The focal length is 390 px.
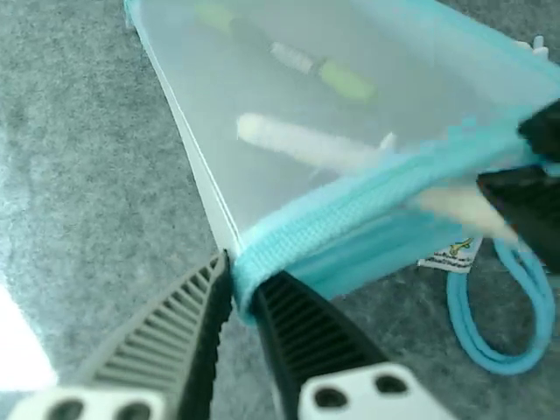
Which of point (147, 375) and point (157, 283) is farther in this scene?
point (157, 283)

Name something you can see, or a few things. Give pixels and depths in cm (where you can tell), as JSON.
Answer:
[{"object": "green pen", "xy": [341, 78], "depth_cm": 19.8}, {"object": "translucent pouch", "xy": [288, 96]}]

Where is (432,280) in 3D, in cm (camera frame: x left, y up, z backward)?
(-7.5, -3.3, -19.4)

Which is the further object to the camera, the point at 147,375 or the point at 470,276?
the point at 470,276

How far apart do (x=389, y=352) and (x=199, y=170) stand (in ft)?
0.411

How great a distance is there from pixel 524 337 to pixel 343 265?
0.367 ft

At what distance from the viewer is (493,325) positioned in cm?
18.8

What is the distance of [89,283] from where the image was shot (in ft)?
0.656

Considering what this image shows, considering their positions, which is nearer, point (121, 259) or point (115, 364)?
point (115, 364)

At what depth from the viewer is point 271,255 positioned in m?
0.119

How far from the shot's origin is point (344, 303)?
193 millimetres

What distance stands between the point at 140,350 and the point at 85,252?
0.136 meters

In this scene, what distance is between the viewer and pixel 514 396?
0.593ft

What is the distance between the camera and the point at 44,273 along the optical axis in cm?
20.2

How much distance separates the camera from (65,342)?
19.4cm

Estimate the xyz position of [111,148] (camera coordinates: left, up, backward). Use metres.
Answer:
(0.092, 0.036, -0.218)

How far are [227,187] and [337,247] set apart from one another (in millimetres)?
59

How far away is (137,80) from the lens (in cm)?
22.9
